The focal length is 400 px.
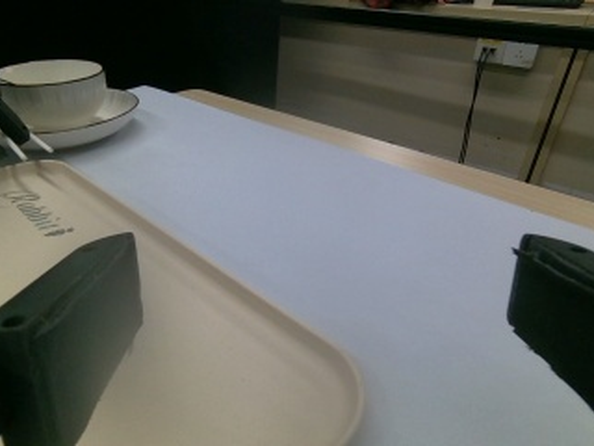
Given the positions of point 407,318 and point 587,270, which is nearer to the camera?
point 587,270

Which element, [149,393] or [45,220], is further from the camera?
[45,220]

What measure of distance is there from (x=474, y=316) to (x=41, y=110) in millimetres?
436

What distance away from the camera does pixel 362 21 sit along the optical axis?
4.269 feet

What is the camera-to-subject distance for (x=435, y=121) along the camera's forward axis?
5.018 feet

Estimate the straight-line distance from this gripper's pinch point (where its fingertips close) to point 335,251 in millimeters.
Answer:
180

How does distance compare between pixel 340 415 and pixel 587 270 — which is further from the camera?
pixel 340 415

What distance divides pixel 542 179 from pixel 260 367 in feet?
4.894

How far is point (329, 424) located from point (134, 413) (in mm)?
88

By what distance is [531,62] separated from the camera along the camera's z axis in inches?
49.32

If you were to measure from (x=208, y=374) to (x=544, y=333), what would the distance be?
0.525 feet

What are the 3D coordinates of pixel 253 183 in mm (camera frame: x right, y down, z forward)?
(-41, -37, 376)

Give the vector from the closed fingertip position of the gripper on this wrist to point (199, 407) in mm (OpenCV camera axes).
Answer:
(-51, 78, 71)

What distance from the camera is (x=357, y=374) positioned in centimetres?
18.7

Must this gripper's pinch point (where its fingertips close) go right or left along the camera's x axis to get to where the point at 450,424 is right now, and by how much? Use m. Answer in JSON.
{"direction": "right", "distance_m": 0.063}

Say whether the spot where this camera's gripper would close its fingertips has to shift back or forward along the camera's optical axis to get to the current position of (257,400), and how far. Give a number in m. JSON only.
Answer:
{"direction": "forward", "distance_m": 0.075}

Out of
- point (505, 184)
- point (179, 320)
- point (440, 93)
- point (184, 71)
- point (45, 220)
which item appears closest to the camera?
point (179, 320)

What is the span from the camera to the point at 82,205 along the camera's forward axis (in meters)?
0.328

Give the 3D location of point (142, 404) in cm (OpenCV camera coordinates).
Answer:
(-7.2, 8.4, 18.4)

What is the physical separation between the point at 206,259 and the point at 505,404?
0.180m

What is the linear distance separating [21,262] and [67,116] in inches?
8.59

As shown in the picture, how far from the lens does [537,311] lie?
80 mm

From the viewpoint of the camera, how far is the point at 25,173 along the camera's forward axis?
0.367 metres

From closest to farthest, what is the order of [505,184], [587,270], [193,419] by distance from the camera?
[587,270]
[193,419]
[505,184]

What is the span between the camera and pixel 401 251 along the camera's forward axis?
29.3cm

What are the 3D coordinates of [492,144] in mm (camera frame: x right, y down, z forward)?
(695, -281, 1446)

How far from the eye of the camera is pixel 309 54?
1.749 metres
